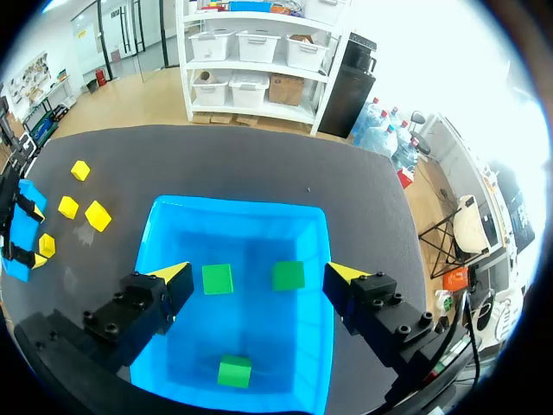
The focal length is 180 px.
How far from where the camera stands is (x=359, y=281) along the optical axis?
0.078 metres

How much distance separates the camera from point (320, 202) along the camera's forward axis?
0.264 meters

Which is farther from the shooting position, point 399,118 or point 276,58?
point 399,118

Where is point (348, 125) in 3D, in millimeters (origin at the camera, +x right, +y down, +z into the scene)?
(722, -661, 1376)

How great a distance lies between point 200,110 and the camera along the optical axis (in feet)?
4.285

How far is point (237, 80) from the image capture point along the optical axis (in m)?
1.154

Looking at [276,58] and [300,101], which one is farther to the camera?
[300,101]

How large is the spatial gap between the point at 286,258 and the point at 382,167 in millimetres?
291

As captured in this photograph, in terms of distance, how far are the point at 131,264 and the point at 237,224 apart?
0.524 feet

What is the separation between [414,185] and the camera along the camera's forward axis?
1347 millimetres

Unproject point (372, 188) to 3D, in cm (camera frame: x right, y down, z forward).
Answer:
(19.7, -2.5, 29.5)

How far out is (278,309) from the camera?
0.180m

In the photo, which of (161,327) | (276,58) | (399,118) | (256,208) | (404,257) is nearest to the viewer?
(161,327)

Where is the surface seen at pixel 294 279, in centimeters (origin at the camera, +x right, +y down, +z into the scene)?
(2.9, 7.8, 17.1)

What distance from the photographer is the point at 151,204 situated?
0.232 m

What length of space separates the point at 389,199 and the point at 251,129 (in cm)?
29.5

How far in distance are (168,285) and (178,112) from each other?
1849 millimetres

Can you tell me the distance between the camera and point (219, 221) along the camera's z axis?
0.183 metres

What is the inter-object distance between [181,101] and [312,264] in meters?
2.043

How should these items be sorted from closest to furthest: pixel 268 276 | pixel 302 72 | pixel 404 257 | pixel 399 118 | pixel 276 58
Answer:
pixel 268 276
pixel 404 257
pixel 302 72
pixel 276 58
pixel 399 118

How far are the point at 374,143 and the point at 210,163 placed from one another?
49.62 inches

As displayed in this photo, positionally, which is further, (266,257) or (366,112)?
(366,112)

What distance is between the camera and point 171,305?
7.9 centimetres
